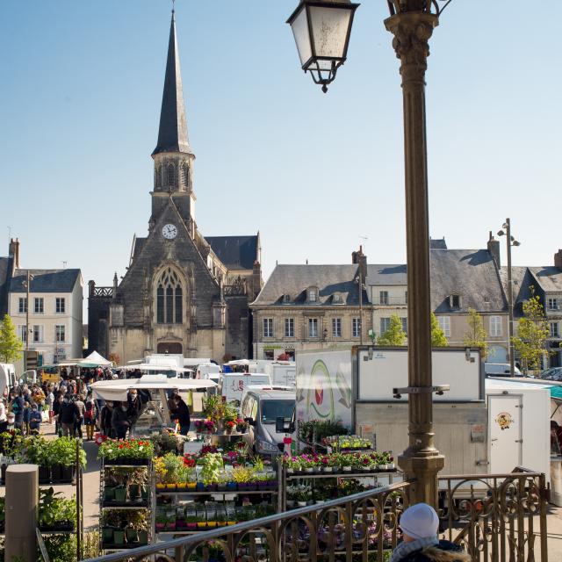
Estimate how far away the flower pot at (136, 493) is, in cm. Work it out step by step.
Edge pixels: (135, 483), (135, 501)
Real span ≈ 22.2 cm
Span in pixels = 501 - 483 = 18 px
Focal length ≈ 790 px
Depth = focal length · real span / span in pixels = 790 · 22.2 / 18 = 974.3 cm
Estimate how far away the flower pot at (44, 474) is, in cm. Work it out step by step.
Edge pixels: (44, 465), (45, 484)
Real span ≈ 22.4 cm
Span in pixels = √((45 - 44)² + (484 - 465)²) = 19 px
Depth = focal length · real span / span in pixels = 790 · 22.4 / 19 = 931.4 cm
